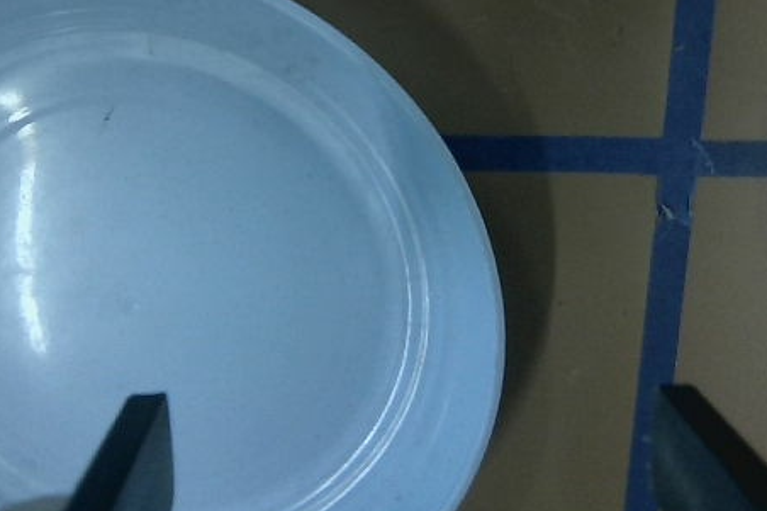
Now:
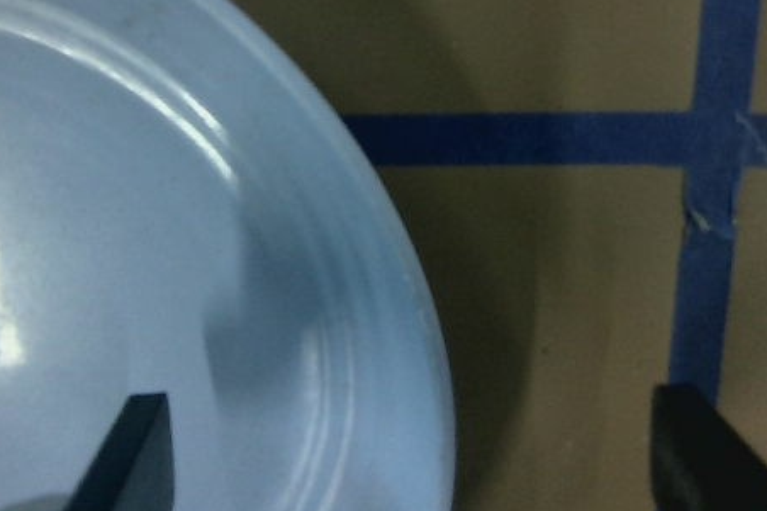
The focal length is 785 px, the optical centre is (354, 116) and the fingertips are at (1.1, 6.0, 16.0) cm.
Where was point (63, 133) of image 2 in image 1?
[235, 143]
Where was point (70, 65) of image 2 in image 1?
[243, 96]
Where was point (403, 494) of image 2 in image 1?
[463, 397]
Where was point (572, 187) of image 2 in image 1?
[581, 188]
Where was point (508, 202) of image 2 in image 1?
[537, 197]
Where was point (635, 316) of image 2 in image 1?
[622, 279]
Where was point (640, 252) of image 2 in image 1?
[626, 233]
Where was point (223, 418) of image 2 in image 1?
[331, 346]
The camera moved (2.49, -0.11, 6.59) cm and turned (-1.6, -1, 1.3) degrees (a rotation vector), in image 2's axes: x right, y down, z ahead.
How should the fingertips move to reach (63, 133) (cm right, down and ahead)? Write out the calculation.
Match in image 1: (235, 143)
Lens distortion: small
Without the rotation = (235, 143) rotated by (1.6, 1, -1.3) degrees = (249, 124)
Parallax in x = 249 - 63 = 186 px
Pixels from centre = 249 - 354 = -105 px
Depth = (focal length * move right - pixels from centre * move ahead) / parallax = (785 * 2.49 - (-105) * 6.59) / 186 = (1954.65 - (-691.95)) / 186 = 2646.6 / 186 = 14.2 cm
Right of the camera = (x - centre x) * depth / focal length = (63 - 354) * 14.2 / 785 = -5.3 cm
Down from the camera = (y - centre y) * depth / focal length = (133 - 116) * 14.2 / 785 = 0.3 cm
Offset = (right, down, depth) - fingertips = (-5.3, 0.3, 14.2) - (1.1, 6.0, 16.0) = (-6.4, -5.7, -1.8) cm
Between the fingers? no
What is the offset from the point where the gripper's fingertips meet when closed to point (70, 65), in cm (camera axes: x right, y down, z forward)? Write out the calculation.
Match in image 1: (243, 96)
Lens distortion: small
Without the rotation = (243, 96) rotated by (1.6, 1, -1.3) degrees = (256, 76)
Parallax in x = 256 - 70 = 186 px
Pixels from centre = 256 - 354 = -98 px
Depth = (focal length * move right - pixels from centre * move ahead) / parallax = (785 * 2.49 - (-98) * 6.59) / 186 = (1954.65 - (-645.82)) / 186 = 2600.47 / 186 = 14.0 cm
Right of the camera = (x - centre x) * depth / focal length = (70 - 354) * 14.0 / 785 = -5.1 cm
Down from the camera = (y - centre y) * depth / focal length = (65 - 116) * 14.0 / 785 = -0.9 cm
Offset = (right, down, depth) - fingertips = (-5.1, -0.9, 14.0) - (1.1, 6.0, 16.0) = (-6.2, -6.9, -2.0) cm
Between the fingers? no
